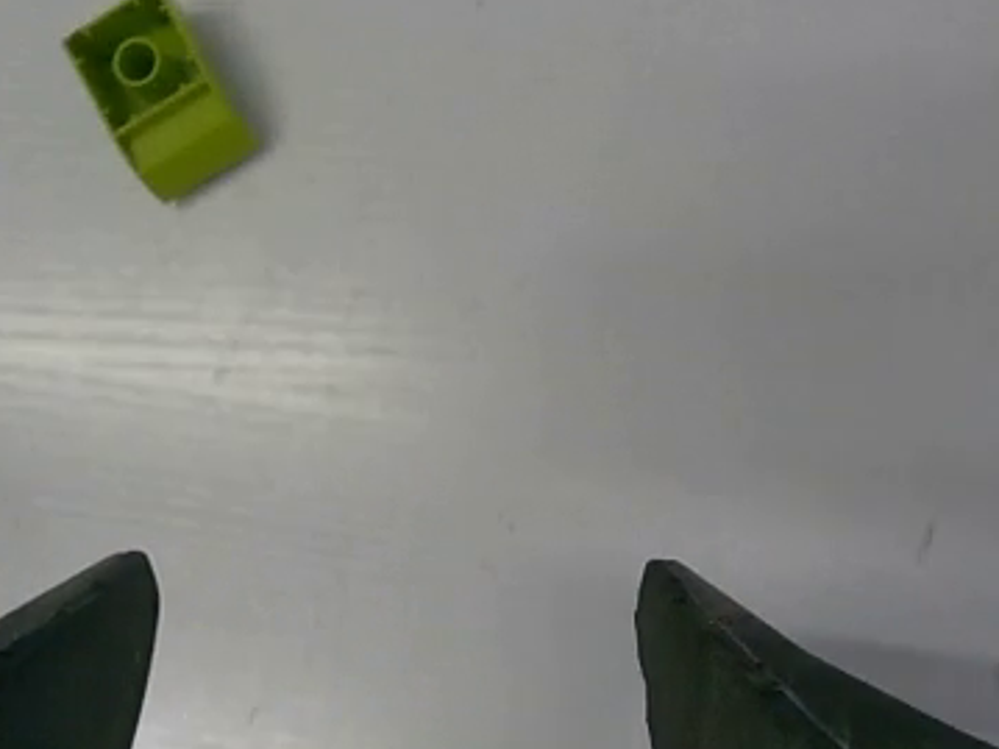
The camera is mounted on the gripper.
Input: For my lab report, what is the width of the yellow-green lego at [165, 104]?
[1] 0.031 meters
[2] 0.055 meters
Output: [1] 0.031 meters
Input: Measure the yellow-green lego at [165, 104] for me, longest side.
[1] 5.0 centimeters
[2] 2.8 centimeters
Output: [1] 5.0 centimeters
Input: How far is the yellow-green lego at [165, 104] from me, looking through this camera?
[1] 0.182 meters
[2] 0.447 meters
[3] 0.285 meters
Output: [3] 0.285 meters
